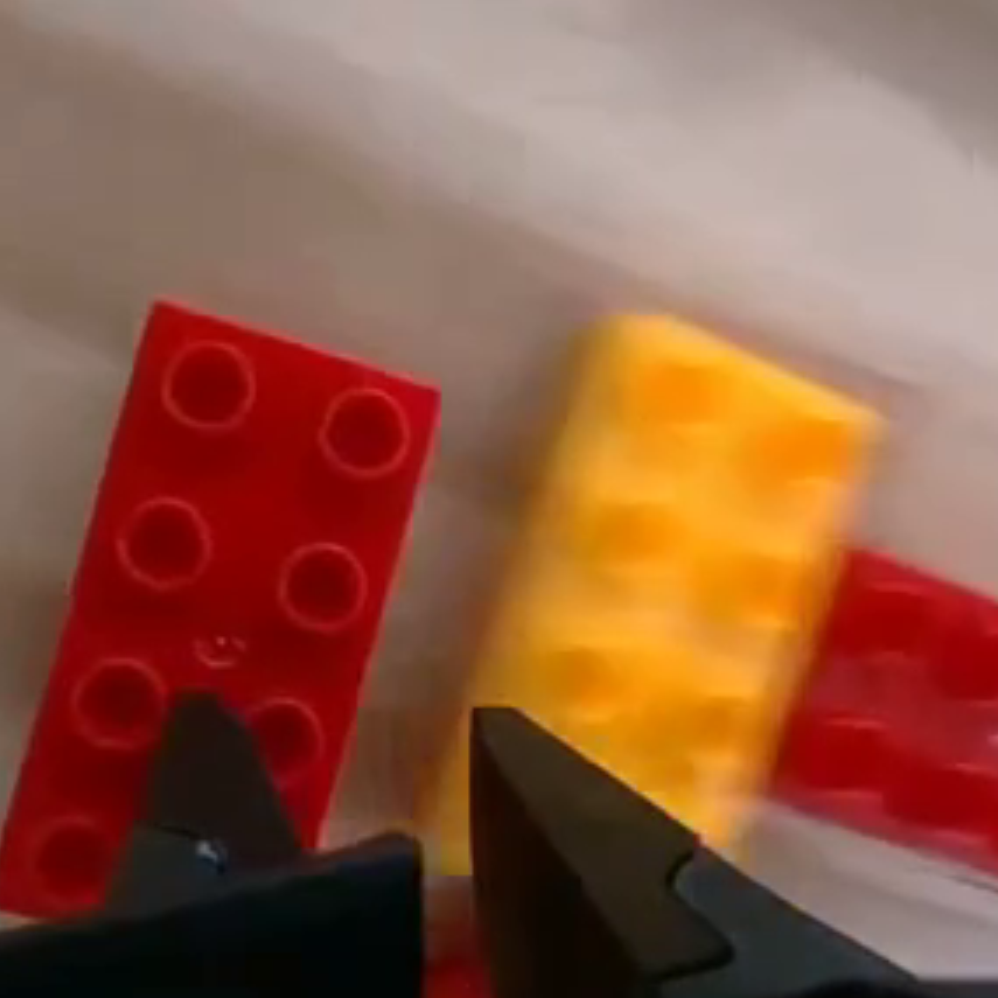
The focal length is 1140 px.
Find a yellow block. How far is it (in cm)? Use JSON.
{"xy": [663, 600], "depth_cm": 12.5}
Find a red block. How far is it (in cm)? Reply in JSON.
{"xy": [267, 453], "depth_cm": 11.8}
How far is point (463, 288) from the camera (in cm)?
14.2
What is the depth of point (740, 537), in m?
0.127
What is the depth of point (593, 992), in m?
0.071
